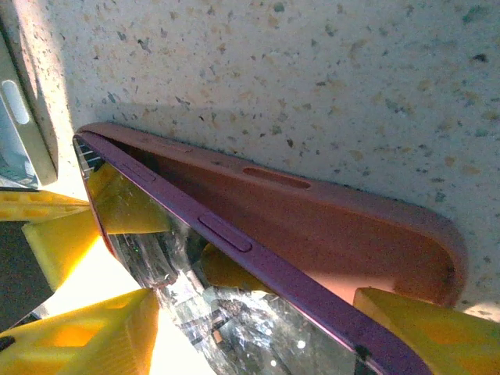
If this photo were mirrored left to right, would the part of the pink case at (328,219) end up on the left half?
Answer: yes
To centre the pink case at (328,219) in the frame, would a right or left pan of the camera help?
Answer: right
